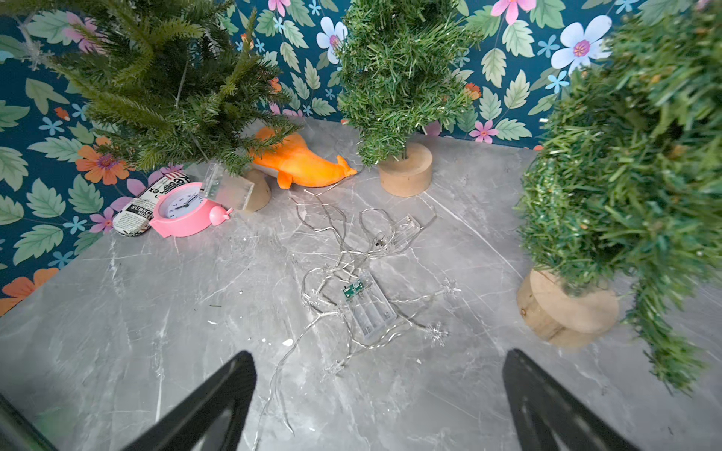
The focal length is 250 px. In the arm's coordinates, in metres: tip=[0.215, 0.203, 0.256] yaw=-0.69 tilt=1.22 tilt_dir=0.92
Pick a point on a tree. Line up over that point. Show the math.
Tree: pixel (622, 198)
Spot straight below the gripper: (400, 435)
Gap right in the picture ≈ 0.140 m
Gap up in the picture ≈ 0.080 m
Picture right, in the arm's axes = (cos(yaw), sin(yaw)) = (cos(-0.69), sin(-0.69)) = (0.771, -0.637)
Picture up, in the arm's axes = (-sin(yaw), cos(yaw)) = (0.637, 0.771)
Move = gap right × picture right + gap up × picture up = 0.140 × (0.771, -0.637) + 0.080 × (0.637, 0.771) = (0.159, -0.028) m
Target = tip + move = (0.215, 0.203) + (0.159, -0.028) = (0.374, 0.175) m
Length of the move = √(0.159² + (-0.028)²) = 0.161 m
Lined up to begin with (within 0.02 m)? 0.161 ≥ 0.02, so no
